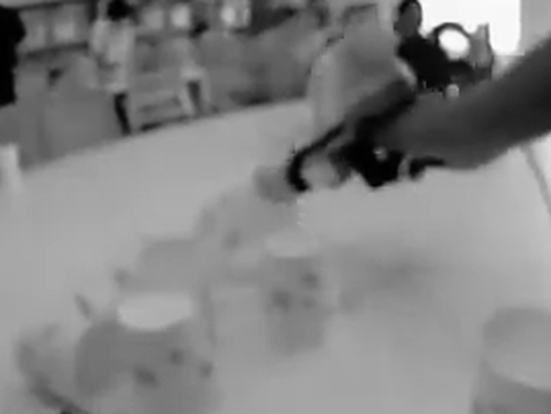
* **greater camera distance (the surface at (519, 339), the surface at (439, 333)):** surface at (439, 333)
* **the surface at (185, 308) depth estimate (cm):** 28.0
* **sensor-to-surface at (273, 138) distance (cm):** 108.3
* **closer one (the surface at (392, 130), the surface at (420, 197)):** surface at (392, 130)
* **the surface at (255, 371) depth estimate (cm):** 33.2
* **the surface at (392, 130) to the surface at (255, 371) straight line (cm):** 22.5
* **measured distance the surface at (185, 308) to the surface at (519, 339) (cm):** 21.6
